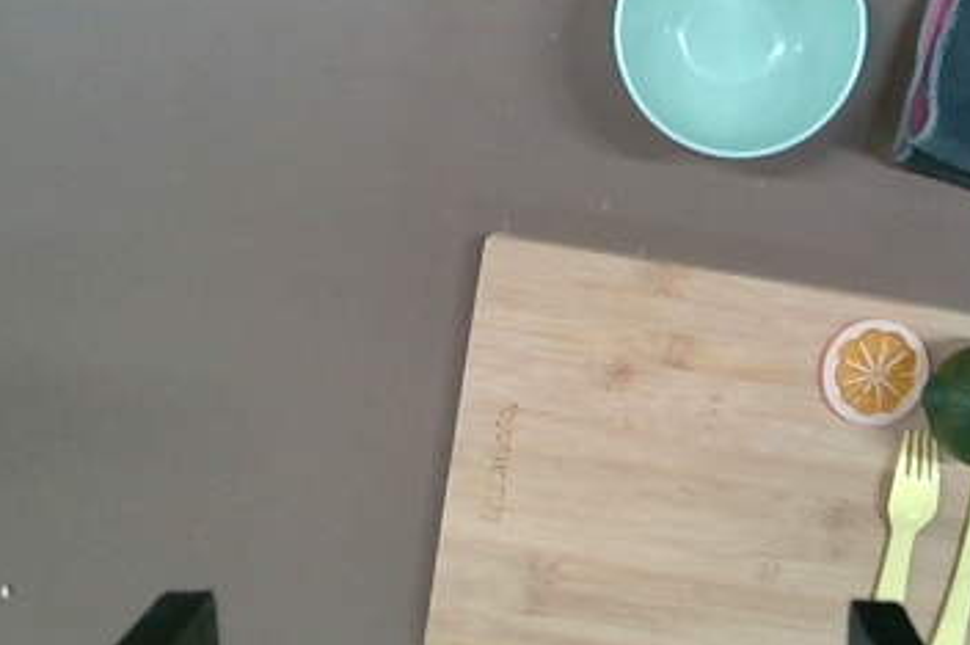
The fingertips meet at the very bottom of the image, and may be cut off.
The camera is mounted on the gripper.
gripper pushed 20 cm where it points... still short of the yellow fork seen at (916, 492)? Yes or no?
Yes.
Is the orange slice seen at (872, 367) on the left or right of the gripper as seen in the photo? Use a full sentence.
With respect to the fingers, the orange slice seen at (872, 367) is located on the right.
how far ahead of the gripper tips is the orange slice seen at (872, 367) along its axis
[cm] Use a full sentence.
Along where the gripper points, the separation between its tips and the orange slice seen at (872, 367) is 39.4 cm.
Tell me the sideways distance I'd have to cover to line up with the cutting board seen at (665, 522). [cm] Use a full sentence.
The side-to-side move that centers the gripper on the cutting board seen at (665, 522) is 4.3 cm right.
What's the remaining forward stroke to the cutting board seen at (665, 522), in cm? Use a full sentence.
The forward distance from the fingertips along the tool axis to the cutting board seen at (665, 522) is 40.1 cm.
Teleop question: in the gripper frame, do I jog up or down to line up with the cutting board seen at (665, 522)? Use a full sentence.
For pointing at the cutting board seen at (665, 522), the required vertical shift in the end effector's frame is down.
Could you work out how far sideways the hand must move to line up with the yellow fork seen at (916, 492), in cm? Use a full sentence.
Lining my fingers up with the yellow fork seen at (916, 492) takes a sideways move of 17.6 cm right.
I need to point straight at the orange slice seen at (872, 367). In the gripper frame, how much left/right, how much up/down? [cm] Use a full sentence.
Aligning the claw with the orange slice seen at (872, 367) in the end effector's frame takes 15.1 cm right and 5.6 cm down.
